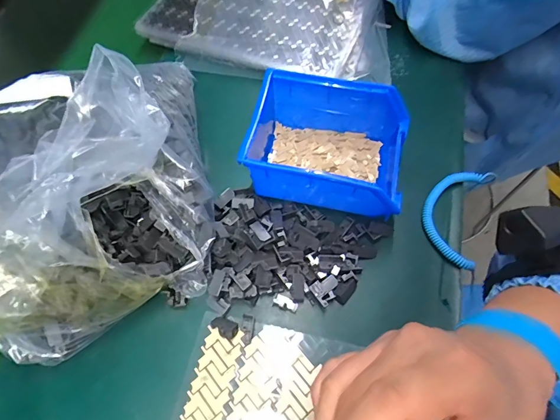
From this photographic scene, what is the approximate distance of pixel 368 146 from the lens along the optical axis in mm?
373

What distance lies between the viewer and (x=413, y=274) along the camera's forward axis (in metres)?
0.328

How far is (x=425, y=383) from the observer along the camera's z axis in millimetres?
137

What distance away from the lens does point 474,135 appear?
24.76 inches

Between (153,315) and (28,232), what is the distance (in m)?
0.123

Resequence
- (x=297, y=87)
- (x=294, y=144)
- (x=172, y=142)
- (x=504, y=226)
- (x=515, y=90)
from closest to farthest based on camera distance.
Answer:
(x=504, y=226), (x=172, y=142), (x=297, y=87), (x=294, y=144), (x=515, y=90)

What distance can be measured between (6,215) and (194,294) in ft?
0.442

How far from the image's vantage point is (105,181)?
24.4 centimetres

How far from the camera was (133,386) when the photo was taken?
289mm

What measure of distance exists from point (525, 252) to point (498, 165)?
522mm

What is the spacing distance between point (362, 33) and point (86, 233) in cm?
39.0

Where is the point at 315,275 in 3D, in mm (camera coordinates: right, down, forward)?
(30, 56, 310)

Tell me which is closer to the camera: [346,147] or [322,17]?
[346,147]

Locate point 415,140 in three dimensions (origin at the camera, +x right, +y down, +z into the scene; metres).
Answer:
(0.154, -0.079, 0.414)

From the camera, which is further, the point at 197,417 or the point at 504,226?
the point at 197,417

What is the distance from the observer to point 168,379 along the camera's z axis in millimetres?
289

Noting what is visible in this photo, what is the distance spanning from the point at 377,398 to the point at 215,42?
1.341 ft

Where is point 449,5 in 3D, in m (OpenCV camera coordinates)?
(0.181, -0.219, 0.390)

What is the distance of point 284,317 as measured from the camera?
12.12 inches

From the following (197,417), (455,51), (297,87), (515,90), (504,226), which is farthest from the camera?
(515,90)

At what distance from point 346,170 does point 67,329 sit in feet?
0.894

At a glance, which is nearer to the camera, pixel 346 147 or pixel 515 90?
pixel 346 147

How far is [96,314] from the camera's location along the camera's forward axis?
0.893ft
